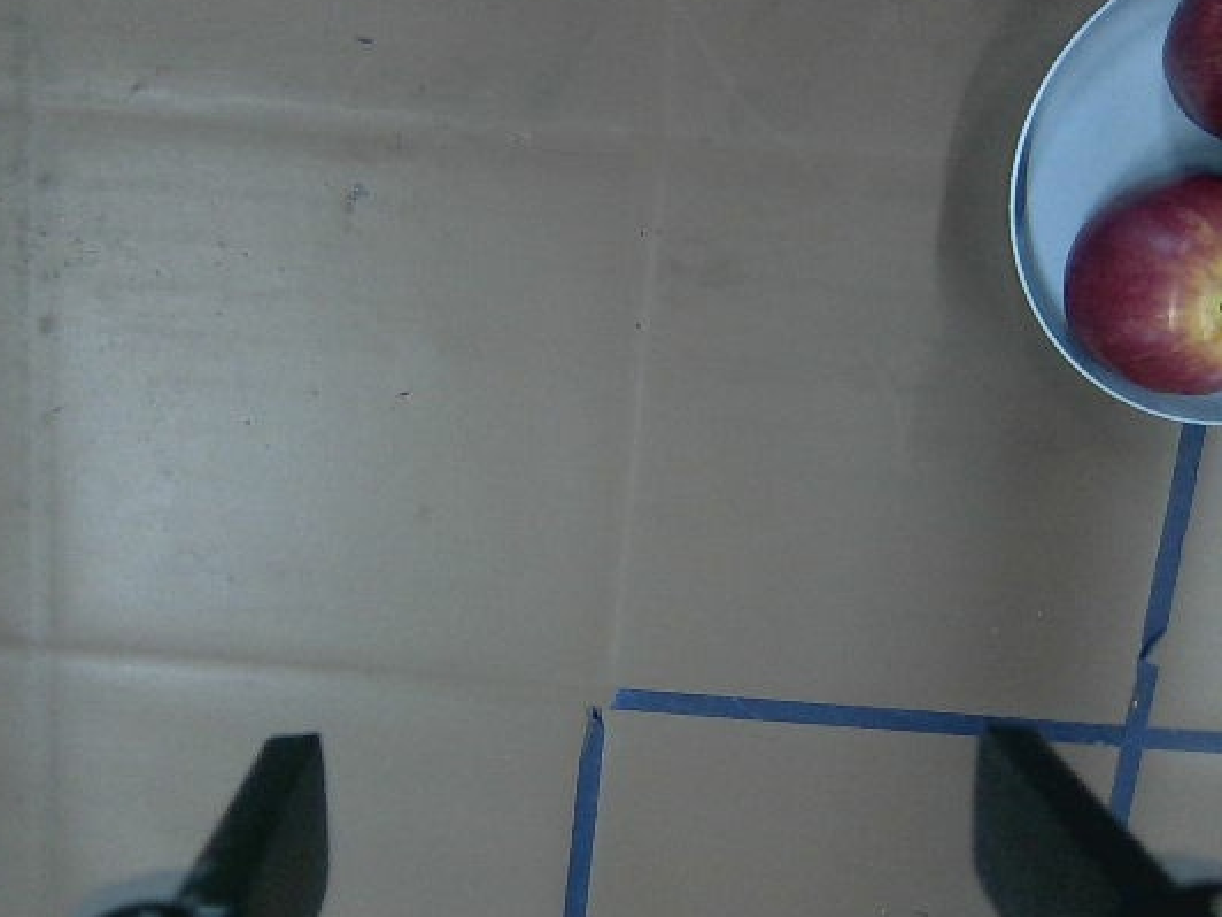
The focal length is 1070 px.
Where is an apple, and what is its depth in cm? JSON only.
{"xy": [1181, 276], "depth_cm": 36.2}
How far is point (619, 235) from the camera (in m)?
0.429
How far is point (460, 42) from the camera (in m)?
0.416
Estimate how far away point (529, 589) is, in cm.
45.6
